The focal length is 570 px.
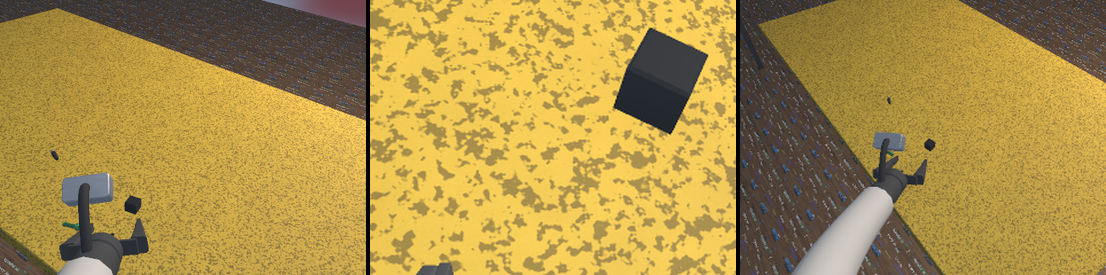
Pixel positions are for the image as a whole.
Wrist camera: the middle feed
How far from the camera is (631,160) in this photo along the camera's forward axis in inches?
7.64

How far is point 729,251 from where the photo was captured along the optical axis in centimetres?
17.8

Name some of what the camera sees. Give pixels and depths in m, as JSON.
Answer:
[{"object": "block", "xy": [659, 80], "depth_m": 0.186}]

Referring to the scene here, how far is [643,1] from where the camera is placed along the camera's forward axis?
24.1 centimetres

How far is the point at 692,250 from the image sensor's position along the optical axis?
0.177 metres
